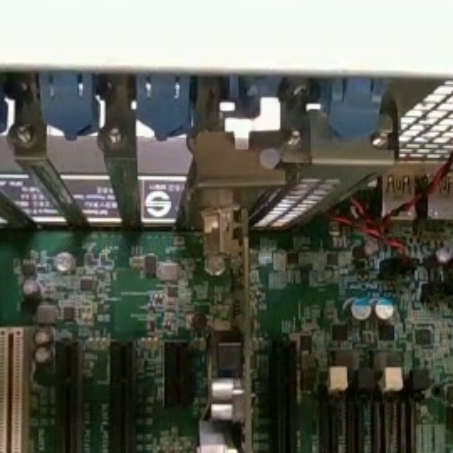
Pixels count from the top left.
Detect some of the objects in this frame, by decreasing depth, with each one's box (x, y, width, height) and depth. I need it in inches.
blue plastic clip: [322, 77, 64, 64], 5.5 in
blue plastic clip: [136, 74, 57, 67], 5.4 in
blue plastic clip: [39, 72, 60, 69], 5.4 in

